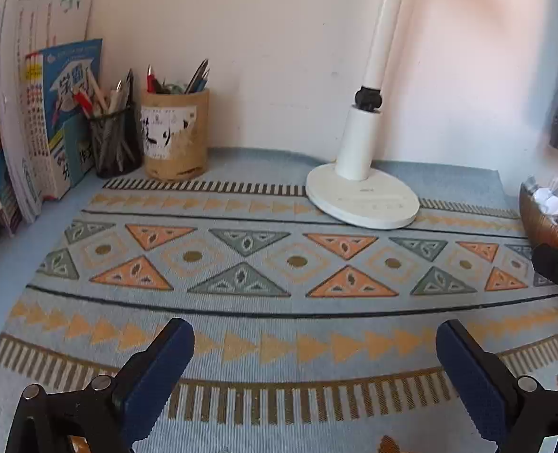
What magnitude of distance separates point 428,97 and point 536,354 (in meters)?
0.40

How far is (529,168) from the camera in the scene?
0.46 m

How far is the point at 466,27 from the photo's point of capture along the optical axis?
12.47 inches

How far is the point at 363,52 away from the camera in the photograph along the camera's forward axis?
0.36 metres

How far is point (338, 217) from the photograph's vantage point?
334 mm

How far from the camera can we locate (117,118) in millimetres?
347

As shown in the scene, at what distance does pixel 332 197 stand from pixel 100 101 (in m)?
0.35

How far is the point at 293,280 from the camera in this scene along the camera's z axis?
0.26 meters

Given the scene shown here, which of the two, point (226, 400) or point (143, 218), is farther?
point (143, 218)

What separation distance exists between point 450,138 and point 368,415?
46.9 cm

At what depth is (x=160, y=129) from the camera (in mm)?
336

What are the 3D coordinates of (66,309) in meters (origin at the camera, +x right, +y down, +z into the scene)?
(-0.186, 0.068, 0.196)

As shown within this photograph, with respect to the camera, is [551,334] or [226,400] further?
[551,334]

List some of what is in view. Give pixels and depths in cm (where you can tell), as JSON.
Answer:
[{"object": "tan paper-covered cylinder cup", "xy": [176, 134], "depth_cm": 34.4}, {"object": "black mesh cup", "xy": [115, 143]}]

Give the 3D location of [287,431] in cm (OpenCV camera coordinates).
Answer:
(0.2, 12.4, 14.6)

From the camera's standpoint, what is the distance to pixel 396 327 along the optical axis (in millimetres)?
217

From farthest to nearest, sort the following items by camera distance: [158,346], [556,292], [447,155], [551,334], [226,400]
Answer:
[447,155] > [556,292] > [551,334] > [226,400] > [158,346]

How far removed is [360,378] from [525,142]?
58.1cm
